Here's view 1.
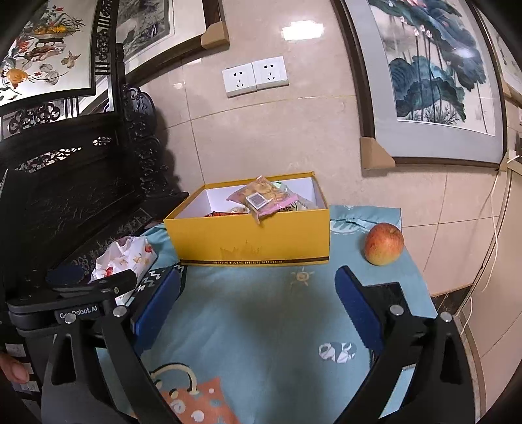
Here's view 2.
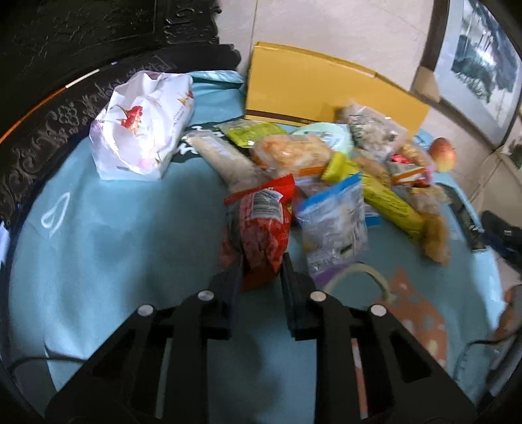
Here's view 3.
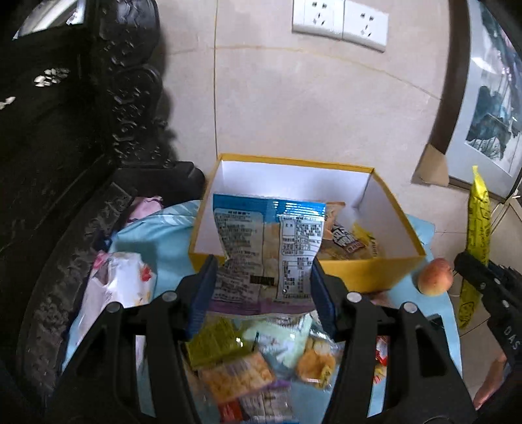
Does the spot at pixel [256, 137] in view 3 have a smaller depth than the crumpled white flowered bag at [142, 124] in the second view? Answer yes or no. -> no
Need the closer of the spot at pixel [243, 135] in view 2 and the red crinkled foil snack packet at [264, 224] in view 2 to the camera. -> the red crinkled foil snack packet at [264, 224] in view 2
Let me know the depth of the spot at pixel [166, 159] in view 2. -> 0.191 m
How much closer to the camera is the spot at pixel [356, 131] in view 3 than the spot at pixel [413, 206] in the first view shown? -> 0.150 m
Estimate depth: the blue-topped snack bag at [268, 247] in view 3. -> 0.115 m
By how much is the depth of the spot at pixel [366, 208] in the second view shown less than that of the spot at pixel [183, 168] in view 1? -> 0.430 m
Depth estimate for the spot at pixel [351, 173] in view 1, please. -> 0.506 m
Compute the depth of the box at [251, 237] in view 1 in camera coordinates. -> 0.360 m
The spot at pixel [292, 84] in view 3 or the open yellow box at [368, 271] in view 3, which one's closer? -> the open yellow box at [368, 271] in view 3
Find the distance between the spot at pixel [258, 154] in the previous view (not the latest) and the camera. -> 0.180 m
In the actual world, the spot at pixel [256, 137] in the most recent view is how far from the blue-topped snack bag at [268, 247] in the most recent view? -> 0.304 m
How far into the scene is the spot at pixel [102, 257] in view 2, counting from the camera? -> 0.125 m
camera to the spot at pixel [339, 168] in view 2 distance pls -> 0.184 m
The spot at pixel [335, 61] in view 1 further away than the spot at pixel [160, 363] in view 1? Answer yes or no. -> yes
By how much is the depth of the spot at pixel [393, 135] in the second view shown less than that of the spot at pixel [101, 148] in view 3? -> 0.074 m
